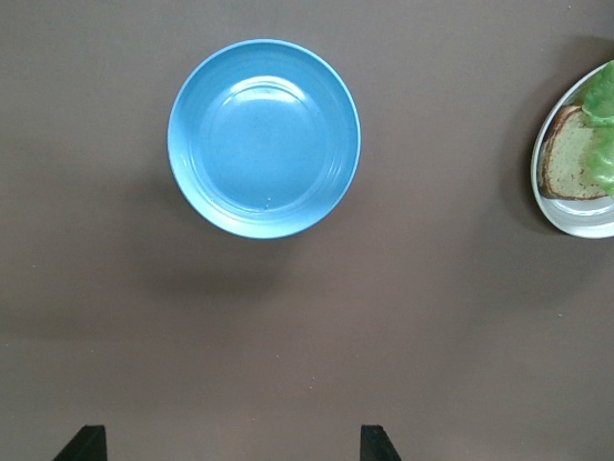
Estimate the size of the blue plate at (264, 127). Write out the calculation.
True span ≈ 19.9 cm
Edge pixels: (264, 40), (264, 238)
Span in the image = 238 - 40 = 198 px
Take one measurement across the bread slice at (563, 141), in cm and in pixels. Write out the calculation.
True span ≈ 10.4 cm
Edge pixels: (558, 110), (574, 199)
Span in the image = √((574 - 558)² + (199 - 110)²) = 90 px
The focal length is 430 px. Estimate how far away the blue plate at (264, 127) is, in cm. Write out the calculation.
Distance from the camera = focal length × true span / span in the image = 430 × 19.9 / 198 = 43.2 cm
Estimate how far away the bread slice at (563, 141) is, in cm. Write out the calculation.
Distance from the camera = focal length × true span / span in the image = 430 × 10.4 / 90 = 49.7 cm
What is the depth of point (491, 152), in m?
0.488
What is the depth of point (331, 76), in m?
0.424
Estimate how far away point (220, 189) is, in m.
0.476
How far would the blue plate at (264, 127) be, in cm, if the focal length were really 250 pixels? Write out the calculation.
Distance from the camera = focal length × true span / span in the image = 250 × 19.9 / 198 = 25.1 cm
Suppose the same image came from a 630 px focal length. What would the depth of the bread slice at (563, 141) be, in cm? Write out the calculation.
Distance from the camera = focal length × true span / span in the image = 630 × 10.4 / 90 = 72.8 cm
